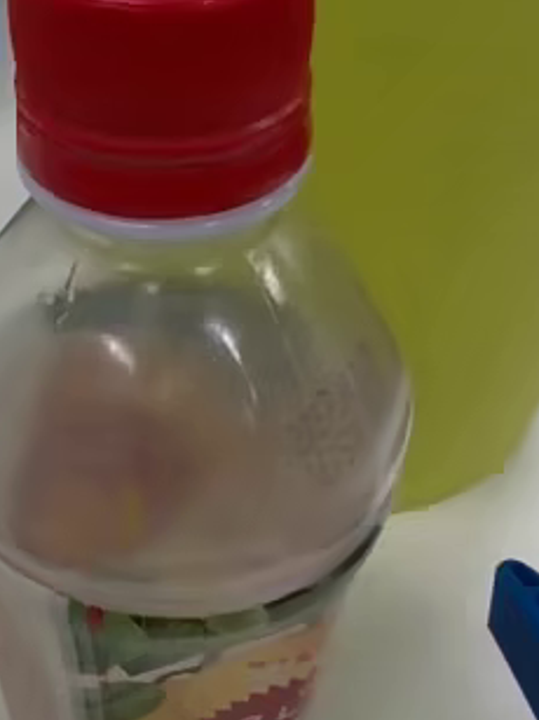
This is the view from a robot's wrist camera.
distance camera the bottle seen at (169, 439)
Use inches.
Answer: 4.0
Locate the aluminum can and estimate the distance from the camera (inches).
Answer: Not in view
